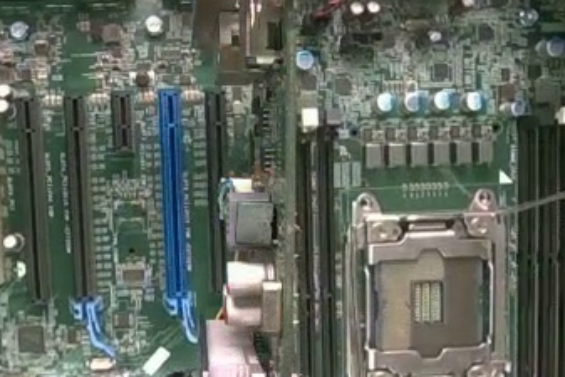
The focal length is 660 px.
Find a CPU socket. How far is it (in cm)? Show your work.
Location: (425, 273)
Edge pixels: (344, 304), (505, 297)
Size in pixels = √((505 − 344)² + (304 − 297)²) = 161 px
True size ≈ 7.6 cm
Distance from the camera = focal length × true size ÷ size in pixels = 660 × 7.6 ÷ 161 = 31.2 cm
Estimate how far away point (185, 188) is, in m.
0.291
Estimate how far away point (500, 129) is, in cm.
29.9
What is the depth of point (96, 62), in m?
0.287
